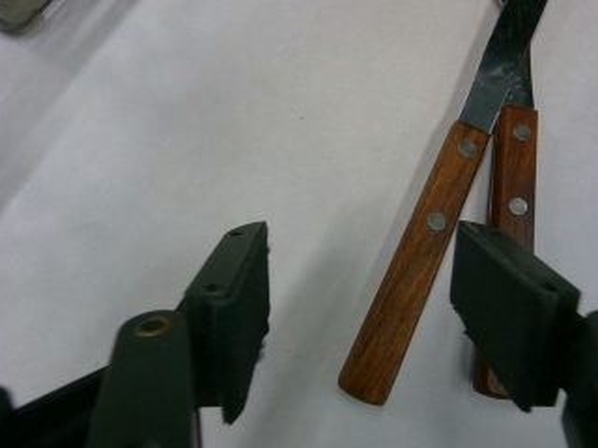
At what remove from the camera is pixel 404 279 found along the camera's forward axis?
133 millimetres

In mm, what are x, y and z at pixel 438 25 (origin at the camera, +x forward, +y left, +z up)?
(154, -54, 78)

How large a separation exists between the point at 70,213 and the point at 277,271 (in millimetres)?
76

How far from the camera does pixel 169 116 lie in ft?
0.503

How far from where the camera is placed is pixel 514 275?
0.073 meters

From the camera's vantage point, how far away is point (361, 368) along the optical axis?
12.9 cm

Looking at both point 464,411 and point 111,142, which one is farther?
point 111,142

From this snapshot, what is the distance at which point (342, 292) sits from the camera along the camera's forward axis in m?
0.138

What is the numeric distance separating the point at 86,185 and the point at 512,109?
0.508 feet

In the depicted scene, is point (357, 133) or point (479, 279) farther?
point (357, 133)

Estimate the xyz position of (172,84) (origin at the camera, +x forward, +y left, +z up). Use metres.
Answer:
(0.156, 0.047, 0.052)

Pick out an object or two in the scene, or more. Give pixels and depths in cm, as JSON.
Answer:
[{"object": "fork", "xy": [511, 176], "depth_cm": 13.4}, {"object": "knife", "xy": [417, 252], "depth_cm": 13.4}]

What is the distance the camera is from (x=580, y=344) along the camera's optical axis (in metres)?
0.062

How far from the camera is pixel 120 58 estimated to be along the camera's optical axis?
15.9cm

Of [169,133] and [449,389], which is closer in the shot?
[449,389]

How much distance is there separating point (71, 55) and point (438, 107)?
0.460ft

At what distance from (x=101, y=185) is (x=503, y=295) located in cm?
13.5

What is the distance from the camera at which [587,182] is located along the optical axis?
140 millimetres
